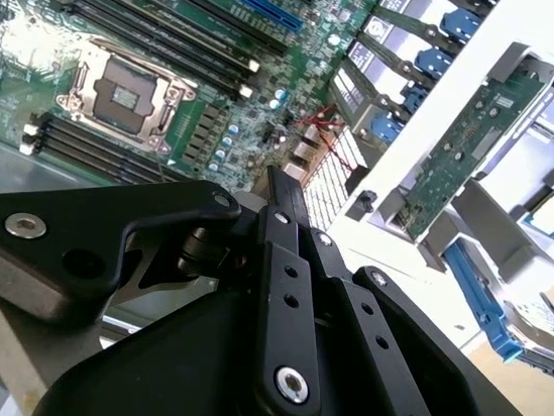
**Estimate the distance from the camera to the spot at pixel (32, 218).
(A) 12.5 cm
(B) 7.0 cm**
B

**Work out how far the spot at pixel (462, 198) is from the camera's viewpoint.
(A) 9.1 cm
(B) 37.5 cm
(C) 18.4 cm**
B

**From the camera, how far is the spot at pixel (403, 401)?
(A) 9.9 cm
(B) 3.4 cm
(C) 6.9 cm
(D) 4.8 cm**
C

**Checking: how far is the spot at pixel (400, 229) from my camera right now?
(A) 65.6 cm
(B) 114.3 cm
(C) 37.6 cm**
C

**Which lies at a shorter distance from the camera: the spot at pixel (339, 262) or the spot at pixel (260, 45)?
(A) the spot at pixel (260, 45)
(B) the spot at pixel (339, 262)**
B

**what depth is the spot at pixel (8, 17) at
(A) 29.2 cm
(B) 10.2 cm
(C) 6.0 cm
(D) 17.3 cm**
A

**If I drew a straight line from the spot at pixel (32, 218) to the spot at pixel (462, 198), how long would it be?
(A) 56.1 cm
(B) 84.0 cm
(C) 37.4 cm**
C

